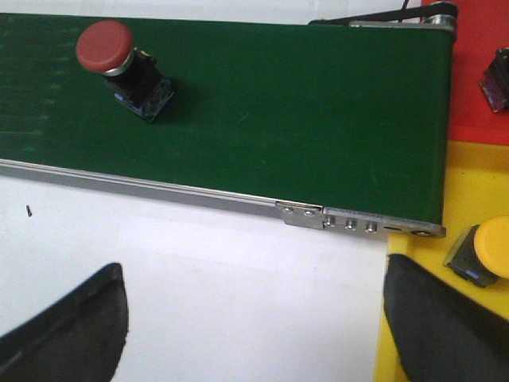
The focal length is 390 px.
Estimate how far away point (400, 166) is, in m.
0.27
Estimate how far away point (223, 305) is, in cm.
33.5
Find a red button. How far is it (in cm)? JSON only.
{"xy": [105, 44], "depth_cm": 25.6}
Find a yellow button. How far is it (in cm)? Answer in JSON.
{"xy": [491, 235], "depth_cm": 24.2}
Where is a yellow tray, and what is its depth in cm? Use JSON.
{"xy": [475, 196], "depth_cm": 32.1}
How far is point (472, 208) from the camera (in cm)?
31.9
